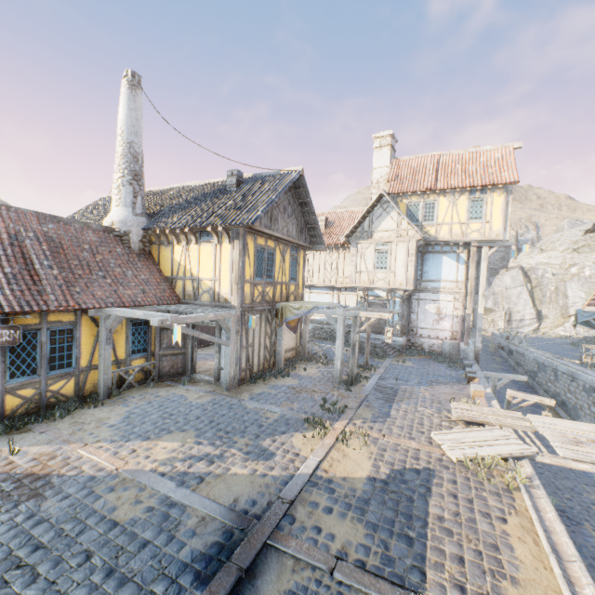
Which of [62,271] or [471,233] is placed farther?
[471,233]

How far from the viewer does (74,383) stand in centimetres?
888

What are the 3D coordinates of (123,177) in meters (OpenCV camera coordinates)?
(-6.92, -4.78, 11.80)

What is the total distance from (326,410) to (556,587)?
18.9 ft

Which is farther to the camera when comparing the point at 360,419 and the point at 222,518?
the point at 360,419

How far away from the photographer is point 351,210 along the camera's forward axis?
23078 millimetres

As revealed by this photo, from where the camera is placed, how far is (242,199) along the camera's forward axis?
38.5 feet

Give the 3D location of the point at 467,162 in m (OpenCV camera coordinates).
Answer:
(10.43, -8.31, 18.28)

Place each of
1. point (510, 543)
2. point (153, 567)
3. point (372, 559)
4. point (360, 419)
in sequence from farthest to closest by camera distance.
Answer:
point (360, 419)
point (510, 543)
point (372, 559)
point (153, 567)

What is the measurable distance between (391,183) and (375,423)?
51.2ft

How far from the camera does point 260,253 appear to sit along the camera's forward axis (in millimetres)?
11945

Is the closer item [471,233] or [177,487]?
[177,487]

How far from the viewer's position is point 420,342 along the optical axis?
61.2 feet

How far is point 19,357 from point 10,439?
1.96m

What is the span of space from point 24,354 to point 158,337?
3850 mm

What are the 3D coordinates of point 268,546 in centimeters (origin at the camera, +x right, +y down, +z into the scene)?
(-44, 374, 448)

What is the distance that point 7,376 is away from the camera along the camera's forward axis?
748cm

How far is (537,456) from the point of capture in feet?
23.2

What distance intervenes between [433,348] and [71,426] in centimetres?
1778

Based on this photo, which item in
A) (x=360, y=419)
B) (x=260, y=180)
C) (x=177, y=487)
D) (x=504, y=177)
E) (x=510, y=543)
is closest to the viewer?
(x=510, y=543)

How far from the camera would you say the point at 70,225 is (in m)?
10.3

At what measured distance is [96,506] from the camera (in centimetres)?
505

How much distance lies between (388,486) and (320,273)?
17309mm
